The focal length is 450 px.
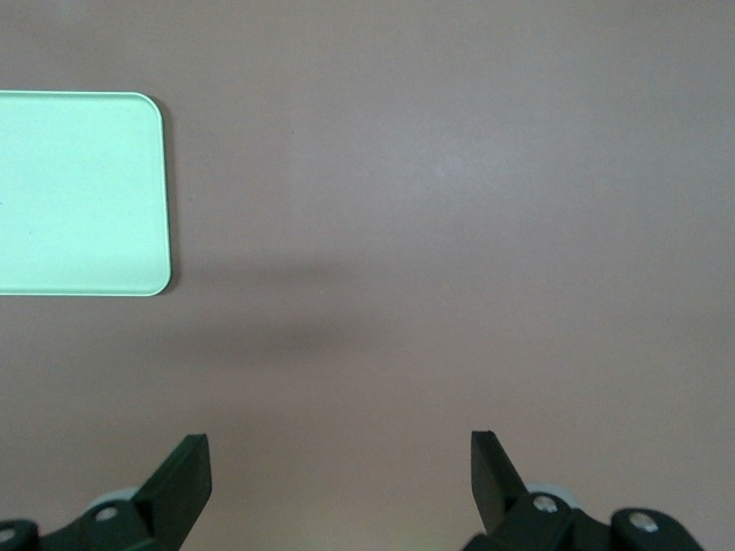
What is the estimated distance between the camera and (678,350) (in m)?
0.621

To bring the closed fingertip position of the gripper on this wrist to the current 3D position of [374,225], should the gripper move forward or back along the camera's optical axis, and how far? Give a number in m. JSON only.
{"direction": "forward", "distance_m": 0.432}

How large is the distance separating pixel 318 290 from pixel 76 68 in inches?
16.67

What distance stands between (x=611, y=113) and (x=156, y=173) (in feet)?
1.969

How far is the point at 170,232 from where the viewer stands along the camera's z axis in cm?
59.9

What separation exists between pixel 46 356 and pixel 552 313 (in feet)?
2.354

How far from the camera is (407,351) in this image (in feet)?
2.046

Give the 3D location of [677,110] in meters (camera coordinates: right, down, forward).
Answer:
(0.397, -0.216, 0.570)

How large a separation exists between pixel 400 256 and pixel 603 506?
488mm

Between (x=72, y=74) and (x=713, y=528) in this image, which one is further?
(x=713, y=528)

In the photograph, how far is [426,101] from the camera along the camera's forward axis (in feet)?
1.870

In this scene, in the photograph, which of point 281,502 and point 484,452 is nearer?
point 484,452

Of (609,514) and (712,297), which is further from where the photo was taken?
(609,514)

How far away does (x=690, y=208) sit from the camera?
589 millimetres

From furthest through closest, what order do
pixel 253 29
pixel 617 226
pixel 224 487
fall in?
1. pixel 224 487
2. pixel 617 226
3. pixel 253 29

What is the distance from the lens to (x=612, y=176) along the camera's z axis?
0.583m

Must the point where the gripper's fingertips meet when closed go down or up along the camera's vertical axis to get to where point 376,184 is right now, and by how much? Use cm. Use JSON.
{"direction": "up", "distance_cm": 18.3}

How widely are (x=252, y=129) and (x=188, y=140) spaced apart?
0.085 m

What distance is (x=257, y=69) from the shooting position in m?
0.565

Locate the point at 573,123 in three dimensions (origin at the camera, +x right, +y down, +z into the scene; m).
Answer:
(0.264, -0.200, 0.573)

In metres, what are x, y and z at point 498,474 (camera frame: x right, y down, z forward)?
(0.035, 0.053, 0.119)

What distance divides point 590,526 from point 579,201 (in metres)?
0.560

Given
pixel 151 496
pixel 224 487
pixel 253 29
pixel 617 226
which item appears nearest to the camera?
pixel 151 496

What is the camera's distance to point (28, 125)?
1.889 feet

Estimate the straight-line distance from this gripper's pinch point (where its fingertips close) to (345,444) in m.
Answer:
0.518

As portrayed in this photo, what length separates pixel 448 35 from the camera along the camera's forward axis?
0.557m

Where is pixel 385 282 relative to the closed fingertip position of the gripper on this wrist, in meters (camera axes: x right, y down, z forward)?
(0.031, -0.052, 0.445)
